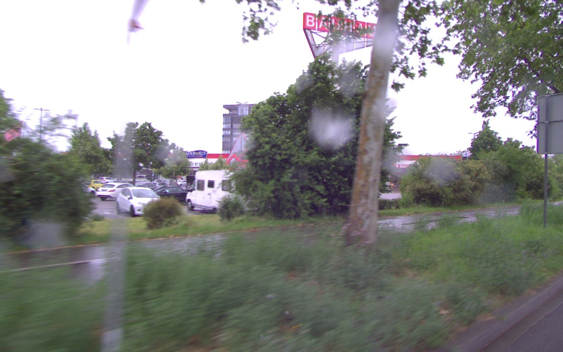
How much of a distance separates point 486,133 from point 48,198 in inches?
2207

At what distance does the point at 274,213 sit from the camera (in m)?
13.8

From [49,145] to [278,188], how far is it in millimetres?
7690

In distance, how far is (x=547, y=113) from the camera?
11.2 meters

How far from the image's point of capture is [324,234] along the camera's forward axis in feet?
22.5

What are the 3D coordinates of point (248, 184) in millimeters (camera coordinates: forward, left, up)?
(13846, 1231, -307)

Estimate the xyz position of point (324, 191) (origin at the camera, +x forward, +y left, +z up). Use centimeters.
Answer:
(1364, -160, -53)

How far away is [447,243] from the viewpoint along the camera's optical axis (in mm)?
8594

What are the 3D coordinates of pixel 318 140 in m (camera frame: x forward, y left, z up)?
(15.27, -1.54, 1.40)

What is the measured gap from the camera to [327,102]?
15.5 meters

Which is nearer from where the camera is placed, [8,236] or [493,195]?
[8,236]

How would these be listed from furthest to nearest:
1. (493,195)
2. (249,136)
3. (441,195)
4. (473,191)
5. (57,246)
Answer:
1. (493,195)
2. (473,191)
3. (441,195)
4. (249,136)
5. (57,246)

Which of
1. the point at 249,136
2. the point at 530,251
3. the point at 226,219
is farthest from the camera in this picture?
the point at 249,136

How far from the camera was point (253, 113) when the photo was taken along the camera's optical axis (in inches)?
691

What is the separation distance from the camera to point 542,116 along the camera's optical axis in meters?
11.3

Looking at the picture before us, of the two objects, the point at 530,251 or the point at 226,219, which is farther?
the point at 226,219

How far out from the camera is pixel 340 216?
239 inches

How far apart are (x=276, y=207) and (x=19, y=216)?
8204 mm

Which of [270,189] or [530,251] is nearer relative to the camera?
[530,251]

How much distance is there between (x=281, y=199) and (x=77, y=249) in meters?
7.34

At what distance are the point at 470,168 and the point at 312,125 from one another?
52.4ft

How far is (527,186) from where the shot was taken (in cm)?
3685

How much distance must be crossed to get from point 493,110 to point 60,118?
1862cm
